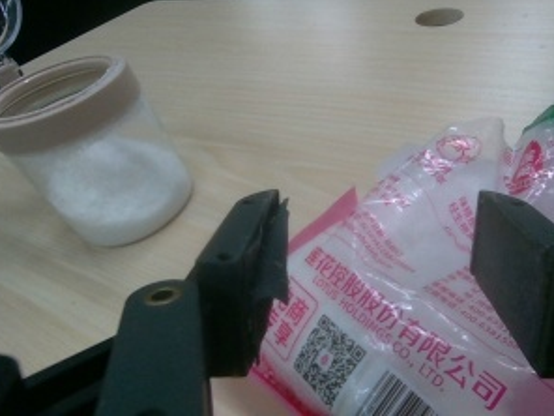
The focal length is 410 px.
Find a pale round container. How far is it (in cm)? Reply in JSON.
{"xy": [68, 120], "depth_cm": 19.4}
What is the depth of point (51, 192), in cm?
21.9
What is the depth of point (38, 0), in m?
1.036
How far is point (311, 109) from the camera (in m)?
0.327
